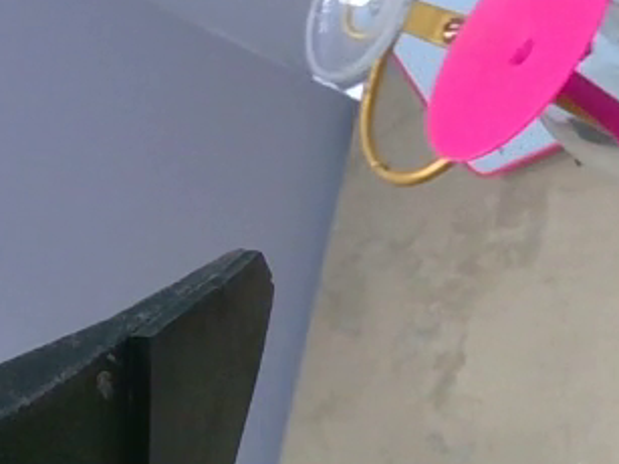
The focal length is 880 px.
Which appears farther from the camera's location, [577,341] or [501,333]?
[501,333]

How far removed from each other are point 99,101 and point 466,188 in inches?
16.86

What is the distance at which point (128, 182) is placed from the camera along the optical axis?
3.382 feet

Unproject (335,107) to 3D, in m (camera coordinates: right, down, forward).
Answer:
(0.037, -0.164, 1.176)

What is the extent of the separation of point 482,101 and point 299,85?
933 millimetres

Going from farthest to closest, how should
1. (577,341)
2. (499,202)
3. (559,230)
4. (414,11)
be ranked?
(499,202) → (559,230) → (577,341) → (414,11)

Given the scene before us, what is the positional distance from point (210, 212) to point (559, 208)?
18.65 inches

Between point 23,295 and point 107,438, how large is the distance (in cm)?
89.8

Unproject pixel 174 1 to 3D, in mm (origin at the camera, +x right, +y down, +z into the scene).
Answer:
(-151, -269, 1069)

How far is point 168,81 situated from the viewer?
3.525 ft

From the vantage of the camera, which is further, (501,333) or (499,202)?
(499,202)

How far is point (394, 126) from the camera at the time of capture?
1.027 meters

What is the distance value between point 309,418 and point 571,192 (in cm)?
41.5

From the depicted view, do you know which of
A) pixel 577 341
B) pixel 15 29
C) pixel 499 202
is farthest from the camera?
pixel 15 29

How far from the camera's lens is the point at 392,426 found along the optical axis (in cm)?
83.5

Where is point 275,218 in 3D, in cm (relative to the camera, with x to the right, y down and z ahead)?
(-3.6, -1.7, 110.6)

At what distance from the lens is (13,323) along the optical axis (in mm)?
956

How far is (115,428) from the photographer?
104 mm

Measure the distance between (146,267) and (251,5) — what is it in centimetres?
31.4

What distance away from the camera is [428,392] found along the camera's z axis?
804mm

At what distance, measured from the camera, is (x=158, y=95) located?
1.066 m

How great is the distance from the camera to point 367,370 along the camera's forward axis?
907 millimetres

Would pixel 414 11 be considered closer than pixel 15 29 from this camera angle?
Yes
